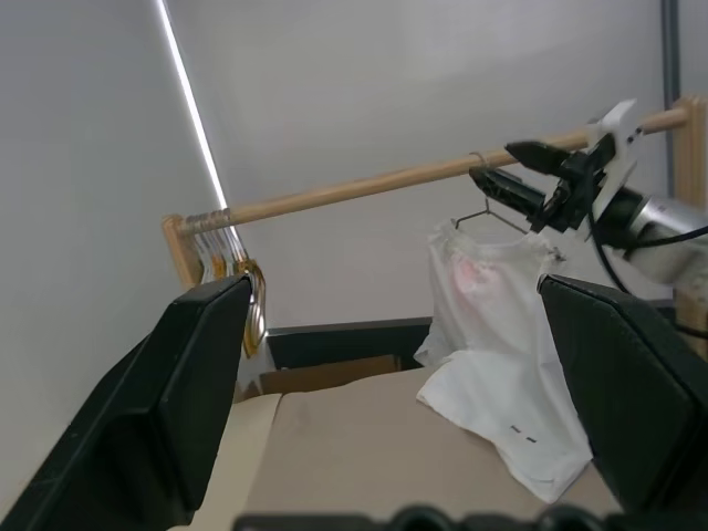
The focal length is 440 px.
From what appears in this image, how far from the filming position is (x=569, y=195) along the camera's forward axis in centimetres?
35.1

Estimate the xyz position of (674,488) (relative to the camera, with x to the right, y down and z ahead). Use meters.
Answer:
(0.047, 0.033, 0.063)

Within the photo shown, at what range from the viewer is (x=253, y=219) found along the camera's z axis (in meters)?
0.773

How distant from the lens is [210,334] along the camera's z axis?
0.250ft

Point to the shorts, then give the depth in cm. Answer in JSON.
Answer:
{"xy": [498, 354], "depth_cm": 68.4}

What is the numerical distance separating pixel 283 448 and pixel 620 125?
1.837 feet

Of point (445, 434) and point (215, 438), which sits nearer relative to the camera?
point (215, 438)

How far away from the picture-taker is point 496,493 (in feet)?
1.497

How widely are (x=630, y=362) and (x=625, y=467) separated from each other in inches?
0.71

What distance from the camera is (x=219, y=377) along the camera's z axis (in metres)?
0.081

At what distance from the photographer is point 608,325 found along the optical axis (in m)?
0.080

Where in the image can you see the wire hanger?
(487,216)

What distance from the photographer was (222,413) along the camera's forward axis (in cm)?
8.3

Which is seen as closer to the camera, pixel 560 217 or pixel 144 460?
pixel 144 460

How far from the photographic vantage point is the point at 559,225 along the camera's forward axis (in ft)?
1.218

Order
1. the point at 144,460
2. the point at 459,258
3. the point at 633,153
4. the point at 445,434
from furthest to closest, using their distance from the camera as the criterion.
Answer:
the point at 459,258 → the point at 445,434 → the point at 633,153 → the point at 144,460

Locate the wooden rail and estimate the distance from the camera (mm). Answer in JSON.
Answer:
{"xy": [365, 188], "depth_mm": 744}

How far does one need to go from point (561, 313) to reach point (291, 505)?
1.659ft

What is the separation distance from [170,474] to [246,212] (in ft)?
2.345

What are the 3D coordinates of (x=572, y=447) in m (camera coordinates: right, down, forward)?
(0.249, 0.207, 0.490)
